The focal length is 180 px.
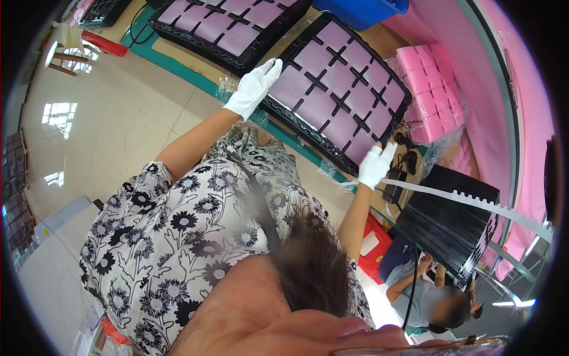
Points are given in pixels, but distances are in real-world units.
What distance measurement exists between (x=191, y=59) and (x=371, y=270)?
158.1 centimetres

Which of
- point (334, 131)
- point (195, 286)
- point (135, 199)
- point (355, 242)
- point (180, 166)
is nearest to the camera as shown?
point (195, 286)

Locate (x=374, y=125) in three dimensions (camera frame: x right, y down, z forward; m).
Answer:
(0.261, -0.159, 0.453)

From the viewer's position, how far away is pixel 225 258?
5.24 inches

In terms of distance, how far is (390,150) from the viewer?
0.412 metres

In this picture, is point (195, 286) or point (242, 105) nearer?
point (195, 286)

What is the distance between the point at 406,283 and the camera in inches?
33.67

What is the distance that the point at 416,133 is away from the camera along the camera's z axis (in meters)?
0.543

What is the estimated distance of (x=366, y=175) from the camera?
398 mm

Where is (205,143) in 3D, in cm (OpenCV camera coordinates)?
(-14.6, -7.0, 31.4)

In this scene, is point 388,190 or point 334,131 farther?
point 388,190

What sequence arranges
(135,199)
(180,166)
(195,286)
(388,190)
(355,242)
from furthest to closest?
(388,190) → (355,242) → (180,166) → (135,199) → (195,286)

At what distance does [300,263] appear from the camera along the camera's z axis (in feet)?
0.524

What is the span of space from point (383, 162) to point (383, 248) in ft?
3.780

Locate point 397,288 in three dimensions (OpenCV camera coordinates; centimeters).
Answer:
(73.2, 68.8, 84.3)

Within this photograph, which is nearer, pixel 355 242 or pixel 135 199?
pixel 135 199

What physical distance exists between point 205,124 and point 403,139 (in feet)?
2.219

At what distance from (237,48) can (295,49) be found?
14.4 centimetres

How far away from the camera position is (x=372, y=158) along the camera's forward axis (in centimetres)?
39.4

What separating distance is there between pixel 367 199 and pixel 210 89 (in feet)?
1.706

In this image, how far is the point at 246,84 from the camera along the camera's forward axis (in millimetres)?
313

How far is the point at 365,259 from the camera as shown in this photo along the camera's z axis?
4.174 feet

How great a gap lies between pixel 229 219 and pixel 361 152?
1.355ft
